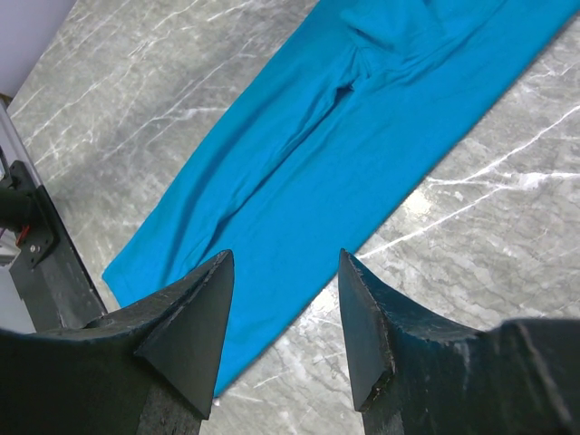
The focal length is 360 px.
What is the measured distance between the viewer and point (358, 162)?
340 mm

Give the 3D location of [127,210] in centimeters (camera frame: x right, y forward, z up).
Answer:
(-22.8, 47.6, 0.7)

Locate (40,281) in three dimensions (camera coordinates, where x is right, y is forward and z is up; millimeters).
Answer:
(-383, 525, -98)

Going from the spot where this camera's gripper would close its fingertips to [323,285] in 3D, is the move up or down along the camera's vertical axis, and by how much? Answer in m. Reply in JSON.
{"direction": "down", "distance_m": 0.048}

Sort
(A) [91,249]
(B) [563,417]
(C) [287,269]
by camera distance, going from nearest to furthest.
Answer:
(B) [563,417]
(C) [287,269]
(A) [91,249]

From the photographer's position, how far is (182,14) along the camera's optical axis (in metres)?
0.496

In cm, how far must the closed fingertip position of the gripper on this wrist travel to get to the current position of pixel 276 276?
21.6

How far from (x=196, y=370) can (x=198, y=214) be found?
33.4cm

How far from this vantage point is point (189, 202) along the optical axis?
0.419 meters

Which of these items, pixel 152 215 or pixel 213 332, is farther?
pixel 152 215

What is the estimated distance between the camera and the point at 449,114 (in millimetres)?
310

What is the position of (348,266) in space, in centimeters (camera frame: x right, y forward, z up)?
(1.8, 12.6, -1.8)

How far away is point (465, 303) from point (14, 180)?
27.25 inches

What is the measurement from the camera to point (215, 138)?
411 millimetres

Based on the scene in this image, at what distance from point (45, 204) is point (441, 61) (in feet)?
1.925

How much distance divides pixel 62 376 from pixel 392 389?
52 millimetres

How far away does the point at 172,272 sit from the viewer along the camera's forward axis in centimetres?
41.8

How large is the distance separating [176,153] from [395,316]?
426 millimetres

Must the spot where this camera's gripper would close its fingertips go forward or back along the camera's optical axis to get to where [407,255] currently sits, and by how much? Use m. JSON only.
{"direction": "forward", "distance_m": 0.165}

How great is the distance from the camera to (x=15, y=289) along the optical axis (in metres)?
0.549

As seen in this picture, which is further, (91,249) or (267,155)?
(91,249)

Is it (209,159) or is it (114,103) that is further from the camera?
(114,103)

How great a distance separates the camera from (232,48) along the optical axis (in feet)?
1.457

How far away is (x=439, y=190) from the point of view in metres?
0.311

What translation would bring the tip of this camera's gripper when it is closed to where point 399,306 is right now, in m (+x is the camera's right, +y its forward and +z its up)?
(0.031, -0.061, -0.004)

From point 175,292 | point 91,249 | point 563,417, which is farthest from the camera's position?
point 91,249

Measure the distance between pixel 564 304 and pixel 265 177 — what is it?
0.933 feet
